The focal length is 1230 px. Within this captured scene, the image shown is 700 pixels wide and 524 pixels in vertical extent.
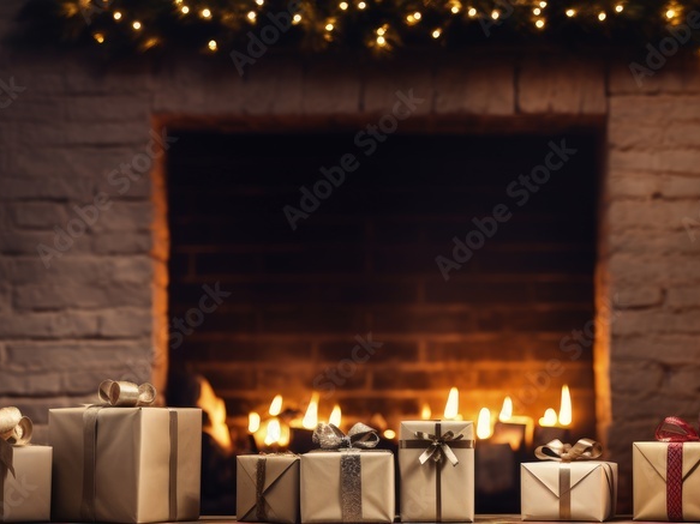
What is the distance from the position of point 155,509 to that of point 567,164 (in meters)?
1.73

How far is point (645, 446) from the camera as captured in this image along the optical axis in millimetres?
3123

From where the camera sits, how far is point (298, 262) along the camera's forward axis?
3988 millimetres

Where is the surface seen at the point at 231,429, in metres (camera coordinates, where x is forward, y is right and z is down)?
(3.95, -0.38, 0.54)

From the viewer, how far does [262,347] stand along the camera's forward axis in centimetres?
397

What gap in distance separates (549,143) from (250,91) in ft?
3.23

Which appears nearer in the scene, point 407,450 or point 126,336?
point 407,450

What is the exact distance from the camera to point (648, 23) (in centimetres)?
352

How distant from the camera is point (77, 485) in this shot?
3.12 m

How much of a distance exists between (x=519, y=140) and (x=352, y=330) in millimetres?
821

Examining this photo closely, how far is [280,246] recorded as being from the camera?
399 cm

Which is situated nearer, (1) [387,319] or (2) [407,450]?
(2) [407,450]

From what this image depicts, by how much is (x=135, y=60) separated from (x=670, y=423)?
6.23 feet

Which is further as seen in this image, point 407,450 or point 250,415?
point 250,415

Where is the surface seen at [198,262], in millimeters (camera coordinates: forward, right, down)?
(3991, -487, 0)

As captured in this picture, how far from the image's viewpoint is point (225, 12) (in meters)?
3.59

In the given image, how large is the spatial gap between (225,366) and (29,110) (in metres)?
1.00

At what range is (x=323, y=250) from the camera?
3989 mm

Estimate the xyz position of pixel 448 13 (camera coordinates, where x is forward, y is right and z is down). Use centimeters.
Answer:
(358, 29, -73)

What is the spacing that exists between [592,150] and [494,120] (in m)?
0.43

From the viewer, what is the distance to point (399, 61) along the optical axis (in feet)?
12.0
